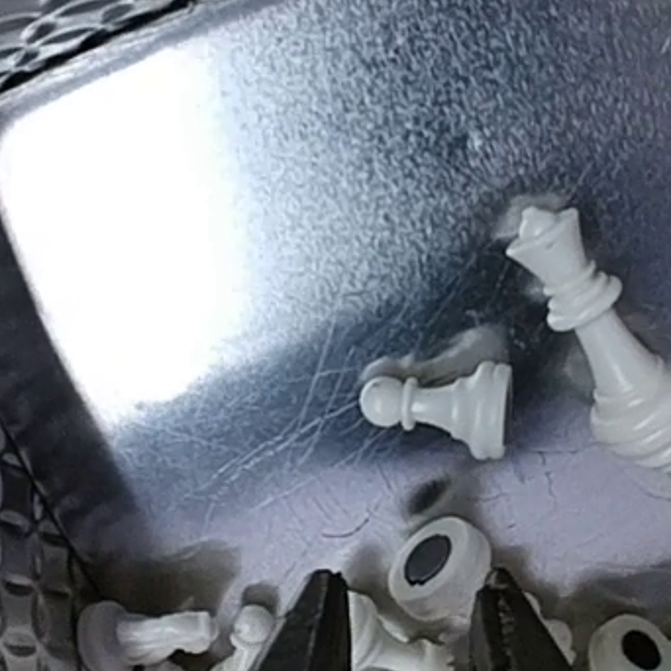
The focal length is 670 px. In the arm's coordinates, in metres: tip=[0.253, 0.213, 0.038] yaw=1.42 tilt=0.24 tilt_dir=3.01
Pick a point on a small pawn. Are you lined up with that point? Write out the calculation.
Small pawn: at (469, 405)
Spot straight below the gripper: (409, 517)
Error right in the picture ≈ 0.009 m
Error up in the picture ≈ 0.028 m
Picture right, in the arm's axes = (cos(yaw), sin(yaw)) = (cos(1.42), sin(1.42)) = (0.150, 0.989)
Picture up, in the arm's axes = (-sin(yaw), cos(yaw)) = (-0.989, 0.150)
Move = error right × picture right + error up × picture up = 0.009 × (0.150, 0.989) + 0.028 × (-0.989, 0.150) = (-0.026, 0.013) m
Target = tip + move = (0.253, 0.213) + (-0.026, 0.013) = (0.227, 0.226) m
Length of the move = √((-0.026)² + 0.013²) = 0.029 m
Lined up (within 0.02 m)? 0.029 ≥ 0.02, so no
